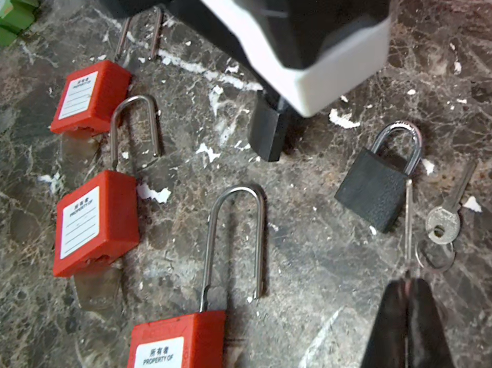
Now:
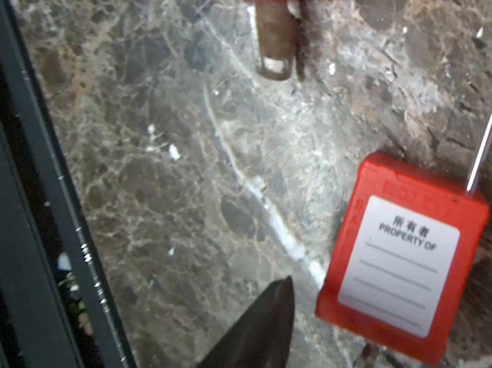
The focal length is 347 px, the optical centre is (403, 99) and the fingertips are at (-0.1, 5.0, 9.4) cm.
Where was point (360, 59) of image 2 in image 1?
[154, 270]
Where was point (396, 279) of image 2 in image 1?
out of view
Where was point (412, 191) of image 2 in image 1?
[157, 328]
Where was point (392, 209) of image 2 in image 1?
[149, 347]
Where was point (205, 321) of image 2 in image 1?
out of view
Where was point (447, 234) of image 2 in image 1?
[177, 343]
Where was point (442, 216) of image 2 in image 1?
[173, 333]
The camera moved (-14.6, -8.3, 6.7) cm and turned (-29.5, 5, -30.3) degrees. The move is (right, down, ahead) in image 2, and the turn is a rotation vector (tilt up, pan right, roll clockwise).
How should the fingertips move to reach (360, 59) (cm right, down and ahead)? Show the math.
In image 1: (154, 270)
Lens distortion: small
Corrected for the turn = (154, 270) rotated by (29.5, -5, 30.3) degrees = (101, -69)
Parallax in x = 101 - 360 = -259 px
Pixels from centre = 101 - 403 = -302 px
Depth = (focal length * move right - pixels from centre * move ahead) / parallax = (347 * (-14.6) - (-302) * 6.7) / (-259) = (-5066.2 - (-2023.4)) / (-259) = -3042.8 / (-259) = 11.7 cm
Right of the camera = (x - centre x) * depth / focal length = (360 - 403) * 11.7 / 347 = -1.4 cm
Down from the camera = (y - centre y) * depth / focal length = (59 - 99) * 11.7 / 347 = -1.3 cm
Offset = (right, down, depth) - fingertips = (-1.4, -1.3, 11.7) - (-0.1, 5.0, 9.4) = (-1.3, -6.3, 2.3) cm
If I closed now, would that point be between the fingertips? no
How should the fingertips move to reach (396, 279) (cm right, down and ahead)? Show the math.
In image 1: out of view, so can't triangulate
Estimated depth ~ 9.8 cm
Right of the camera ~ -0.2 cm
Down from the camera ~ 4.7 cm
Offset = (right, down, depth) - fingertips = (-0.2, 4.7, 9.8) - (-0.1, 5.0, 9.4) = (-0.1, -0.3, 0.4) cm
If I closed now, would that point be between the fingertips? yes
